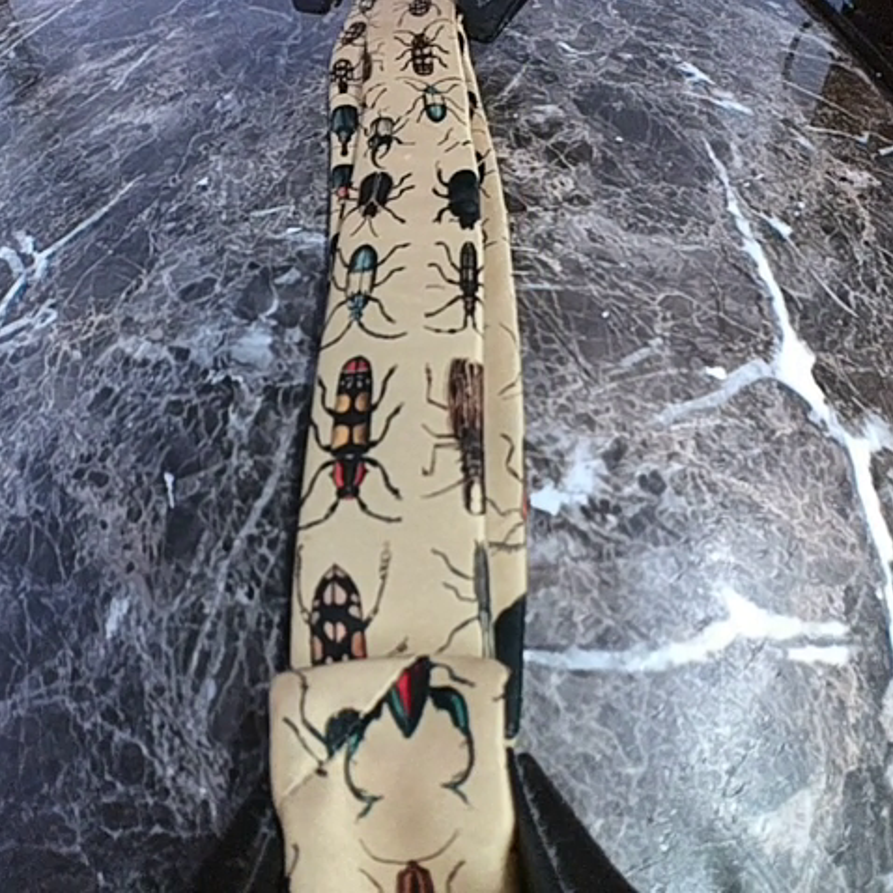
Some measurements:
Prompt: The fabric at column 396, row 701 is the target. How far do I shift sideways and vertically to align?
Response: 0.001m to the left and 0.019m up

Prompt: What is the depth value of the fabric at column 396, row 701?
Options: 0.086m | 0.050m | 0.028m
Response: 0.086m

